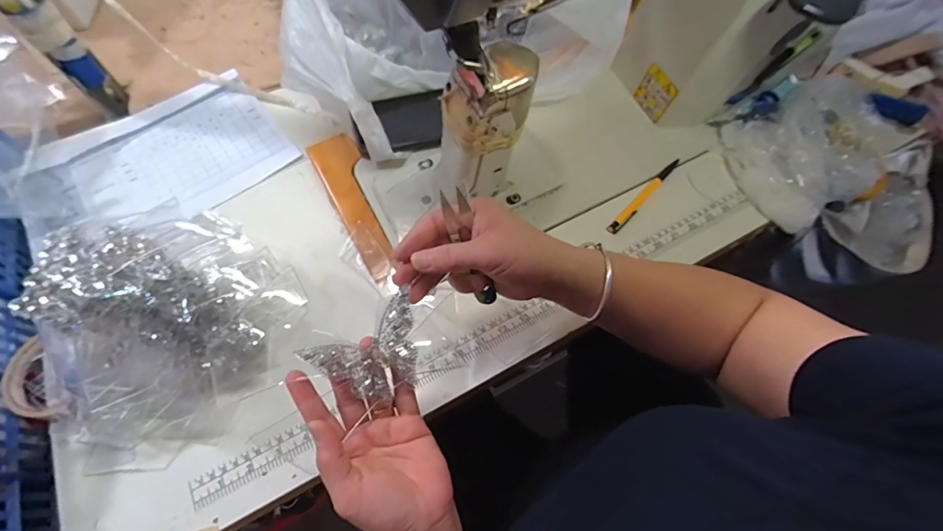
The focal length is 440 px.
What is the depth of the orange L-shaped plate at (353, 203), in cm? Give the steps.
Opposite edges: (327, 138), (387, 257)
Physical size parallel to the image plane ~ 15.3 cm
Apparent size = sqrt((387 - 327)**2 + (257 - 138)**2) = 133 px
Distance = focal length * physical size / apparent size = 440 * 15.3 / 133 = 50.6 cm
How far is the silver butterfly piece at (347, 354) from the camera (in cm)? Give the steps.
Opposite edges: (297, 356), (406, 291)
Physical size parallel to the image plane ~ 9.3 cm
Apparent size = sqrt((406 - 297)**2 + (356 - 291)**2) = 127 px
Distance = focal length * physical size / apparent size = 440 * 9.3 / 127 = 32.2 cm
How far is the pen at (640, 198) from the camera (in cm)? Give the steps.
Opposite edges: (679, 158), (609, 233)
Physical size parallel to the image plane ~ 12.3 cm
Apparent size = sqrt((679 - 609)**2 + (233 - 158)**2) = 103 px
Distance = focal length * physical size / apparent size = 440 * 12.3 / 103 = 52.5 cm
